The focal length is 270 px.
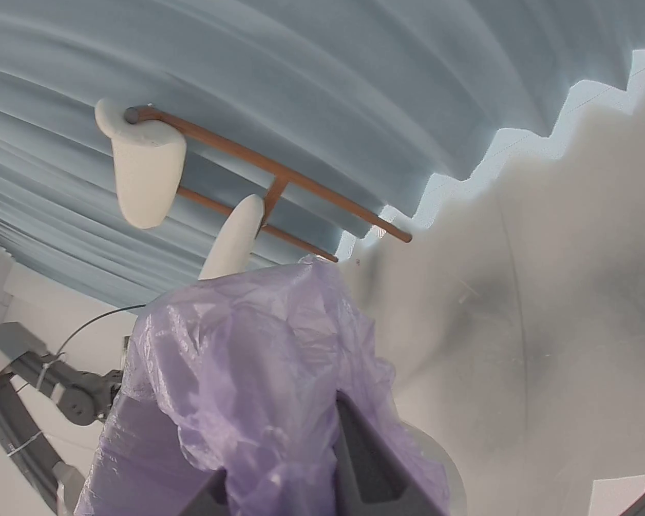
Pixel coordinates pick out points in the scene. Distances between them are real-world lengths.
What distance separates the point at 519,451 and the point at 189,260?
4.448 feet

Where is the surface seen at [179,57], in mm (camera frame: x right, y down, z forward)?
(-281, -405, 415)

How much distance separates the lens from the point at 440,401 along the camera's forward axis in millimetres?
468

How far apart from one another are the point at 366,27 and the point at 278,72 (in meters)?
0.195

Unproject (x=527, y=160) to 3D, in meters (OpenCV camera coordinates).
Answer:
(0.442, -0.211, 0.475)

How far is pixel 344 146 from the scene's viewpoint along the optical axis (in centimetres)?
61.4

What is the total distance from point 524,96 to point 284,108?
0.482 meters

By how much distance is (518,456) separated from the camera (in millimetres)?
299

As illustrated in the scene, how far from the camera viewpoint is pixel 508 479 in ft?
0.952

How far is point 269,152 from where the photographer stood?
70.0 cm

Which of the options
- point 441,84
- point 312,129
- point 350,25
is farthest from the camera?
point 312,129

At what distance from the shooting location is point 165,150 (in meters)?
0.449

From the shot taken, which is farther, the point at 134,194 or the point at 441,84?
the point at 134,194

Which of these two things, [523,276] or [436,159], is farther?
[436,159]

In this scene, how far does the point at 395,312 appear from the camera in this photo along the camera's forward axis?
667 millimetres

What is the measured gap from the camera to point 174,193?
657mm

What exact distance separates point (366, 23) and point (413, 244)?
1.699 feet

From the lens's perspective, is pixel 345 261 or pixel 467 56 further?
pixel 345 261

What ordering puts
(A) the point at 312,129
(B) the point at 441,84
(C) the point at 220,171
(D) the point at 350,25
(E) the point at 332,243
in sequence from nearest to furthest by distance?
1. (D) the point at 350,25
2. (B) the point at 441,84
3. (A) the point at 312,129
4. (C) the point at 220,171
5. (E) the point at 332,243

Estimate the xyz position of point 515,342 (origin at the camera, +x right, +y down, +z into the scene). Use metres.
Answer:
(0.334, 0.143, 0.388)

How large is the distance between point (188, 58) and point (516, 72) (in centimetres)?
61.4

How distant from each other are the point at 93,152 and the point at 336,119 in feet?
2.546

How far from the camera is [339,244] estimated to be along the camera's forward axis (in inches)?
38.23
